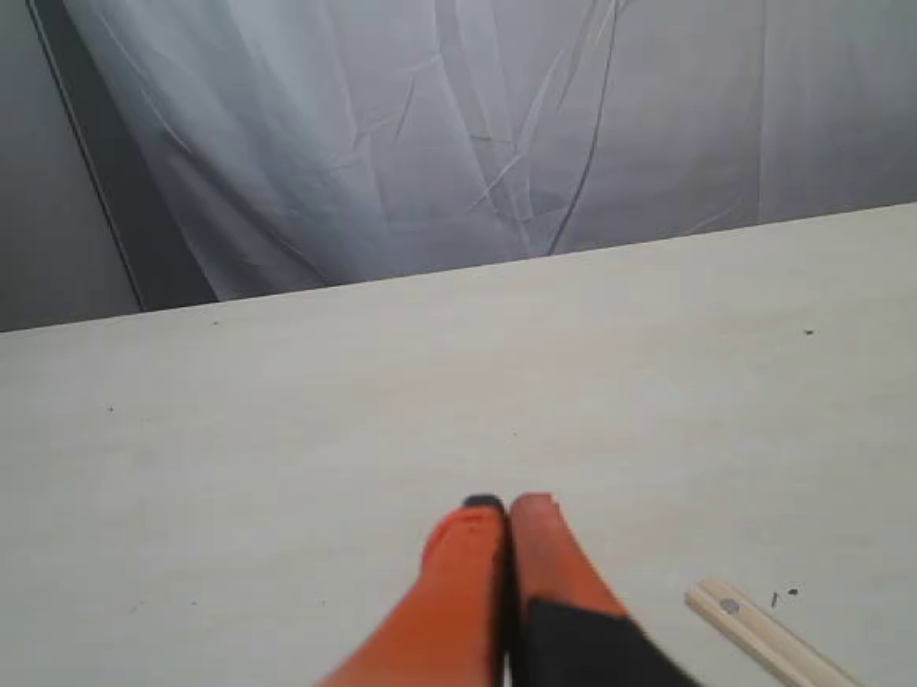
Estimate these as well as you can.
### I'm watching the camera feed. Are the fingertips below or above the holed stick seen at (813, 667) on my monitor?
above

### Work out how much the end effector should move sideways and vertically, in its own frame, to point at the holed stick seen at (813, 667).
right: 12.0 cm and down: 15.4 cm

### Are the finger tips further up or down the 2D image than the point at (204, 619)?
up

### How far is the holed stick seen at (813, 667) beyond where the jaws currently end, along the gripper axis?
around 14.1 cm

